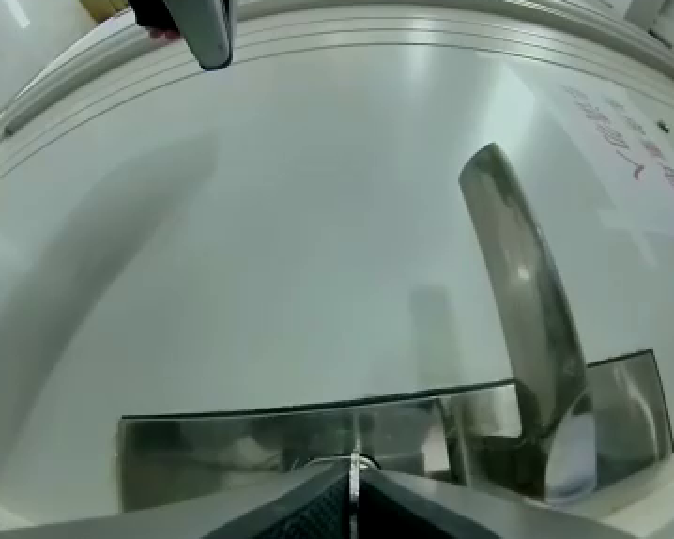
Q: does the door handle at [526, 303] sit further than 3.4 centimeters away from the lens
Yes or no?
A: yes
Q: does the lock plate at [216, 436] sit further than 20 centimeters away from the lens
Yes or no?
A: no
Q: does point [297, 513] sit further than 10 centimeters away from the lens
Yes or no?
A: no
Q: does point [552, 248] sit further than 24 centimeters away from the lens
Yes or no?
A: no
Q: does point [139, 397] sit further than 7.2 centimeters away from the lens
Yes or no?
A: yes
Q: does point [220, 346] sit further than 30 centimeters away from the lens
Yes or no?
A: no
